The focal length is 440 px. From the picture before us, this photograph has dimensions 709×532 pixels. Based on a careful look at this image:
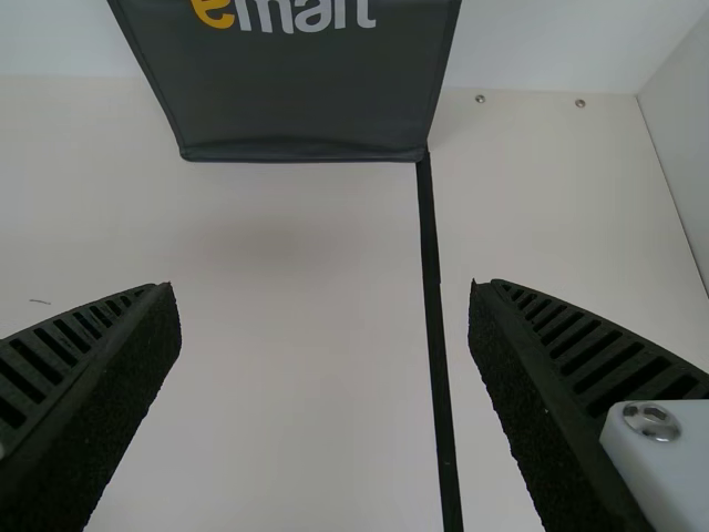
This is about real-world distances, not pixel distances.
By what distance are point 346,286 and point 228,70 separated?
0.24 metres

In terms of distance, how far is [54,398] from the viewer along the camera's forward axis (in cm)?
7.2

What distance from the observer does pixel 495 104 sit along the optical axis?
58.9 cm

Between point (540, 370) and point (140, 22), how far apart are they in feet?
1.39

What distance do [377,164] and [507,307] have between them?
0.46m

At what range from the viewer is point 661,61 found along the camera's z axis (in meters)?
0.56

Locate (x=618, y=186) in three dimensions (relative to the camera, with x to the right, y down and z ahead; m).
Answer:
(0.330, -0.099, 0.540)

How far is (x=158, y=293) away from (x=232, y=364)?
0.34 m

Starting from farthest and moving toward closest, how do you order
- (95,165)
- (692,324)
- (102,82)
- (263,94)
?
1. (102,82)
2. (95,165)
3. (692,324)
4. (263,94)

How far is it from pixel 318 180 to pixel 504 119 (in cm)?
26.6

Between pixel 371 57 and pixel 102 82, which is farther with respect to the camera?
pixel 102 82

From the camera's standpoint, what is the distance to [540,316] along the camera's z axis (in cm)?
9.6

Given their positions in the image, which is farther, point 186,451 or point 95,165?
point 95,165

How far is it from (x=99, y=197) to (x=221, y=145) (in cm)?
15.3

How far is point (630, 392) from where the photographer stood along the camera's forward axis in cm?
7.4

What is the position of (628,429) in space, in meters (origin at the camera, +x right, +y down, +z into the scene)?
(0.039, 0.023, 0.061)

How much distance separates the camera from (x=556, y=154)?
55.7 centimetres

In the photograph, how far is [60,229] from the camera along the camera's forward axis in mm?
482

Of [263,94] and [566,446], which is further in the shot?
[263,94]

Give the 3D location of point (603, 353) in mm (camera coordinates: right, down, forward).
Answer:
(47, 16, 81)

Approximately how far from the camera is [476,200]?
1.710 feet

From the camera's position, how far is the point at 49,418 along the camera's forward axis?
6.8 centimetres

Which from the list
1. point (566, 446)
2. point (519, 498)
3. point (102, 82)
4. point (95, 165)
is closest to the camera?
point (566, 446)
